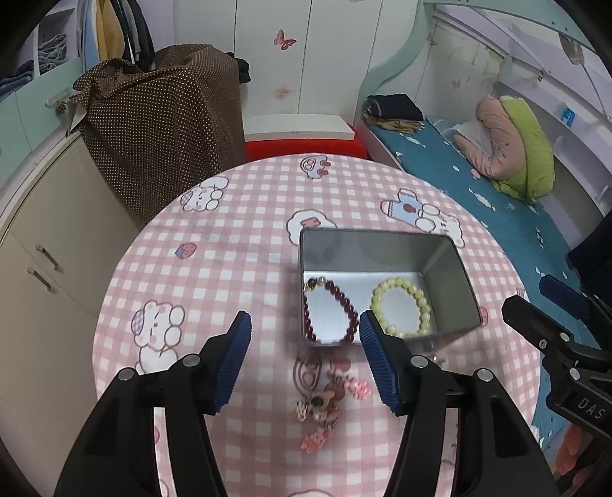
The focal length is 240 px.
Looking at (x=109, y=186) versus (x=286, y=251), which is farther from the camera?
(x=109, y=186)

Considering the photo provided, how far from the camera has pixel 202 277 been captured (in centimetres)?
22.9

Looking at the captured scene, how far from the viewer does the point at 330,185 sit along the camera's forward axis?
0.333 meters

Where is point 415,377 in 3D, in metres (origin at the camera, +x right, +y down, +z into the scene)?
(0.037, 0.041, 0.067)

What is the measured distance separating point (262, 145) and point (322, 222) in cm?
101.8

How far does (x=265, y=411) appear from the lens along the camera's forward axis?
6.29 inches

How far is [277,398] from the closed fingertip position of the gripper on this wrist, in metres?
0.093

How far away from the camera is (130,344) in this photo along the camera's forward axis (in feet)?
0.571

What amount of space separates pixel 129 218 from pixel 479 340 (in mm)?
1193

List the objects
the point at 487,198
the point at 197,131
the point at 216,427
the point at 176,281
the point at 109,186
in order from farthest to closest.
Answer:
the point at 487,198
the point at 109,186
the point at 197,131
the point at 176,281
the point at 216,427

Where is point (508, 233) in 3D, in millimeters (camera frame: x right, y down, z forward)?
(896, -100, 766)

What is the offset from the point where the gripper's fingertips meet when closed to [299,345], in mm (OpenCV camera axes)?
(-7, 43, 67)

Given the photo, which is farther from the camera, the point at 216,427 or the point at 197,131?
the point at 197,131

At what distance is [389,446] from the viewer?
14.3cm

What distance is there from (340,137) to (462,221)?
3.439 ft

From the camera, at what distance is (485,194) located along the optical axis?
3.017 ft

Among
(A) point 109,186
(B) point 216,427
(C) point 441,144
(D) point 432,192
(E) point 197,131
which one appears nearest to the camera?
(B) point 216,427

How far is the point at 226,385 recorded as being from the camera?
0.238 ft

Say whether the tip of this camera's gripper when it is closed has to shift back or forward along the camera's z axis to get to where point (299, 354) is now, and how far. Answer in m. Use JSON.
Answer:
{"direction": "forward", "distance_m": 0.062}

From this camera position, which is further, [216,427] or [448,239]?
[448,239]

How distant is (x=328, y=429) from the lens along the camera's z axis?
6.05 inches

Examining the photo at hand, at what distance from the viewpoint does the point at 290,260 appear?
0.250 m

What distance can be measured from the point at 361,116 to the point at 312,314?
146.4 cm

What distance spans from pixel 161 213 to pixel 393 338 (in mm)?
319

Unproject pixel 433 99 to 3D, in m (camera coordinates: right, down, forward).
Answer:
(0.904, -1.122, 1.244)

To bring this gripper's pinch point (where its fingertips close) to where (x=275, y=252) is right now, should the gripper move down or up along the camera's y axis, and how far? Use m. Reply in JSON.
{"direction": "up", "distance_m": 0.039}

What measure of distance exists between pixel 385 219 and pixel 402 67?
1454 mm
